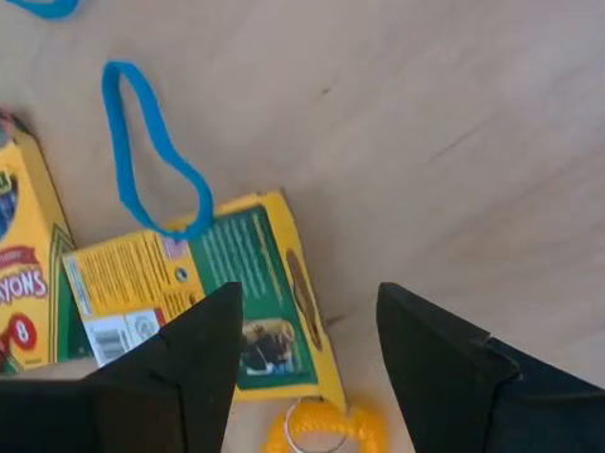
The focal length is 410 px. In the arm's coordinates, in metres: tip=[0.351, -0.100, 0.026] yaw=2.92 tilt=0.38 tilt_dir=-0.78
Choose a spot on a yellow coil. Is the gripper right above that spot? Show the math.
Yellow coil: pixel (319, 427)
Where the gripper would land: (332, 271)
Error right in the picture ~ -0.003 m
Error up in the picture ~ -0.057 m
Picture right, in the arm's axes = (cos(yaw), sin(yaw)) = (cos(2.92), sin(2.92)) = (-0.976, 0.220)
Picture up, in the arm's axes = (-sin(yaw), cos(yaw)) = (-0.220, -0.976)
Move = error right * picture right + error up * picture up = -0.003 * (-0.976, 0.220) + (-0.057) * (-0.220, -0.976) = (0.015, 0.055) m
New position = tip + move = (0.351, -0.100) + (0.015, 0.055) = (0.366, -0.045) m
Length of the move = sqrt(0.015**2 + 0.055**2) = 0.057 m
Lined up (within 0.02 m)? 0.057 >= 0.02, so no
